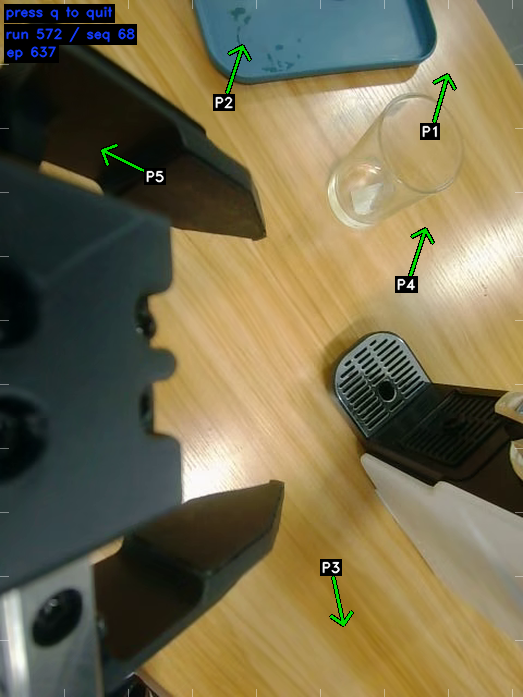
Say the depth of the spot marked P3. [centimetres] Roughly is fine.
32 cm

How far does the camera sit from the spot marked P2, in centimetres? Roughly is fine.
28 cm

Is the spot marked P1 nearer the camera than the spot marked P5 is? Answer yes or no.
No

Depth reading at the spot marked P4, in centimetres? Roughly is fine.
32 cm

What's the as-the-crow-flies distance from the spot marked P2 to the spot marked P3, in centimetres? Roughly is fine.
55 cm

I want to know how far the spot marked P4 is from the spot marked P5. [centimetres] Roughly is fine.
34 cm

